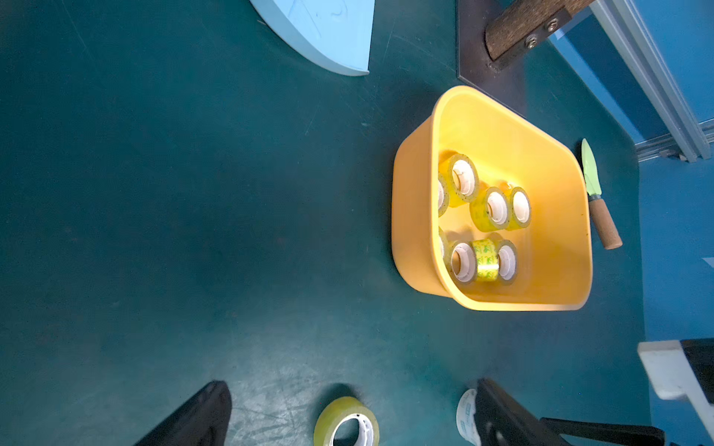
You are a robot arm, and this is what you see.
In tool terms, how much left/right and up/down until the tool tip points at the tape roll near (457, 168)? right 10.7 centimeters, then up 3.2 centimeters
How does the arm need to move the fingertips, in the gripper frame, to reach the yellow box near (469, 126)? right 10.9 centimeters, then up 7.0 centimeters, then forward 18.7 centimeters
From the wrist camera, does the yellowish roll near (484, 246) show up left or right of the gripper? right
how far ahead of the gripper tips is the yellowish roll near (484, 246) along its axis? 14.3 centimeters
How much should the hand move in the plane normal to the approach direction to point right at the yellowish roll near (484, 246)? right 12.4 centimeters, then down 2.5 centimeters
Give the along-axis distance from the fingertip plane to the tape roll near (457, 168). 19.5 centimeters
